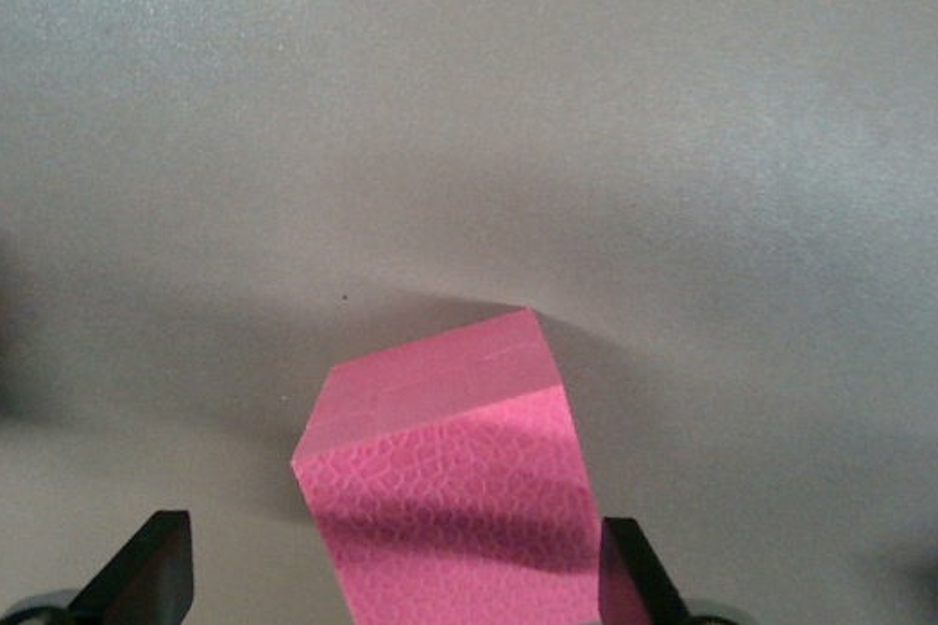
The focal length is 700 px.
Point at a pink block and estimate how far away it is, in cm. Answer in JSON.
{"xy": [441, 470], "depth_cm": 15.0}
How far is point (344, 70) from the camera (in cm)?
18.5
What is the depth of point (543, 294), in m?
0.201
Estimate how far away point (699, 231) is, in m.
0.196
